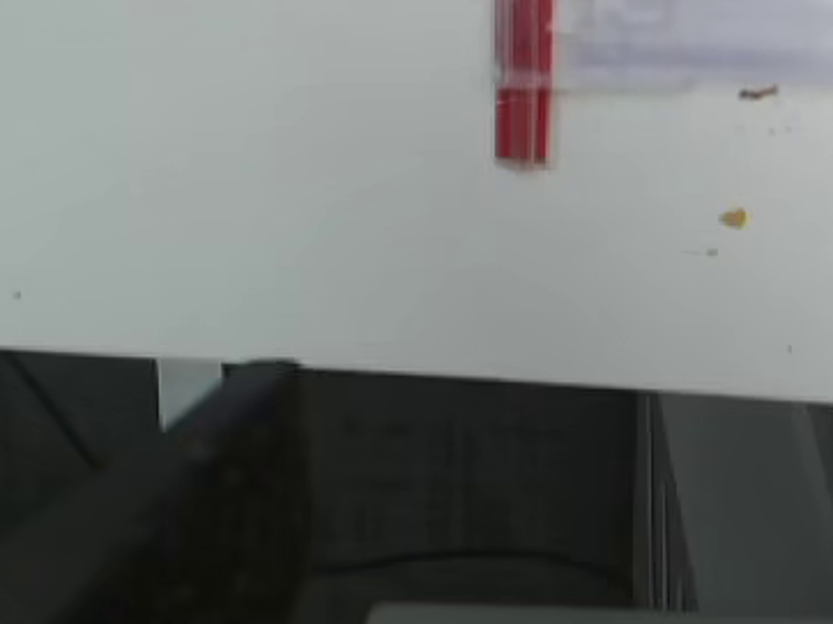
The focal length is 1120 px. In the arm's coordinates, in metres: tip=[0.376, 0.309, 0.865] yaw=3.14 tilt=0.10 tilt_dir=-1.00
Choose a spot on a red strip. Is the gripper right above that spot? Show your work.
Red strip: at (516, 109)
Where the gripper would land: (602, 168)
Error right in the picture: about -0.017 m
Error up in the picture: about 0.012 m
Picture right, in the arm's axes = (cos(yaw), sin(yaw)) = (cos(3.14), sin(3.14)) = (-1.000, 0.002)
Picture up, in the arm's axes = (-sin(yaw), cos(yaw)) = (-0.002, -1.000)
Move = error right * picture right + error up * picture up = -0.017 * (-1.000, 0.002) + 0.012 * (-0.002, -1.000) = (0.017, -0.012) m
Target = tip + move = (0.376, 0.309) + (0.017, -0.012) = (0.393, 0.297) m
Length of the move = sqrt(0.017^2 + (-0.012)^2) = 0.021 m
Lined up (within 0.02 m)? 0.021 >= 0.02, so no
